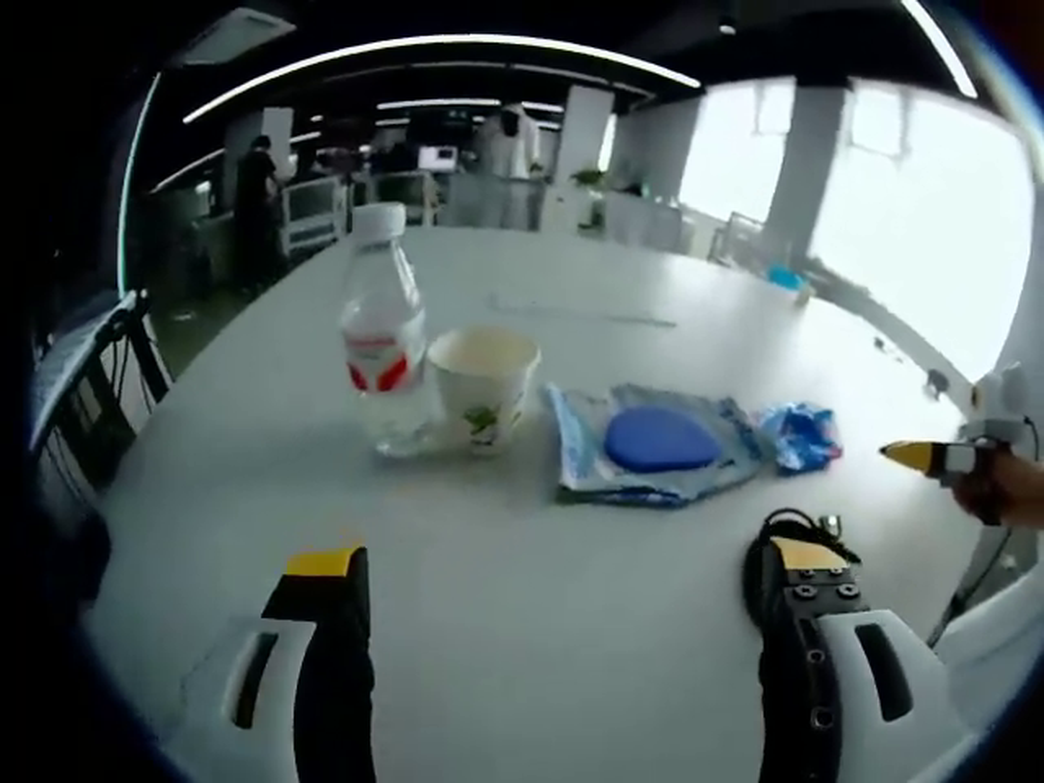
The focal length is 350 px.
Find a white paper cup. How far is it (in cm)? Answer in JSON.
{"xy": [462, 358], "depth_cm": 24.7}
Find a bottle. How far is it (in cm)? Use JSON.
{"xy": [382, 317], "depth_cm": 17.5}
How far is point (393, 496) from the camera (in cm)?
21.4
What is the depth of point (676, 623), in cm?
17.0
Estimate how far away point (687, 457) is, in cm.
27.2
